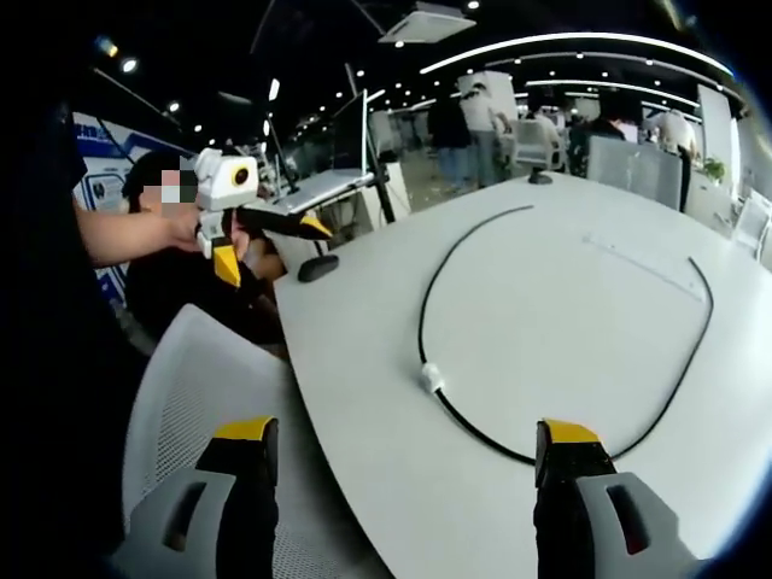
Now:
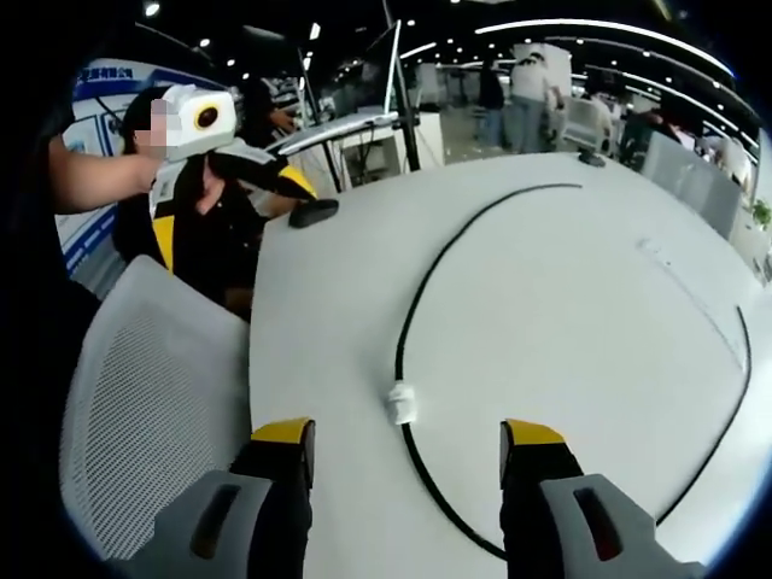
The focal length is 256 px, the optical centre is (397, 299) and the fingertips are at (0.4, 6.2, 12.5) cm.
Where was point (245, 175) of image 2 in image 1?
[269, 226]
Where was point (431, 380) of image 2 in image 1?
[449, 362]
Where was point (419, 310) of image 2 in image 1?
[425, 319]
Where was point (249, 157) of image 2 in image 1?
[272, 211]
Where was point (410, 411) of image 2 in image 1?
[438, 380]
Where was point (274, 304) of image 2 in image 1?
[307, 339]
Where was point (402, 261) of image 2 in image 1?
[401, 291]
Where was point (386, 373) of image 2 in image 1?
[413, 361]
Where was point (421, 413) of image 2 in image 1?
[447, 380]
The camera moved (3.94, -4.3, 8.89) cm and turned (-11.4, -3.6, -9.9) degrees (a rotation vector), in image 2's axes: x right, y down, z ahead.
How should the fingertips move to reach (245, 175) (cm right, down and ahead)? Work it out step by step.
In image 1: (269, 226)
Lens distortion: too large to triangulate
Estimated depth ~ 20.6 cm
Right of the camera ~ -15.7 cm
Down from the camera ~ -12.8 cm
From the fingertips = (right, down, depth) - fingertips = (-15.7, -12.8, 20.6) - (0.4, 6.2, 12.5) = (-16.1, -19.0, 8.1) cm
Between the fingers? no
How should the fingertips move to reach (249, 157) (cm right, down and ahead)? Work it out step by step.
In image 1: (272, 211)
Lens distortion: too large to triangulate
Estimated depth ~ 19.9 cm
Right of the camera ~ -15.2 cm
Down from the camera ~ -14.5 cm
From the fingertips = (right, down, depth) - fingertips = (-15.2, -14.5, 19.9) - (0.4, 6.2, 12.5) = (-15.6, -20.7, 7.4) cm
Between the fingers? no
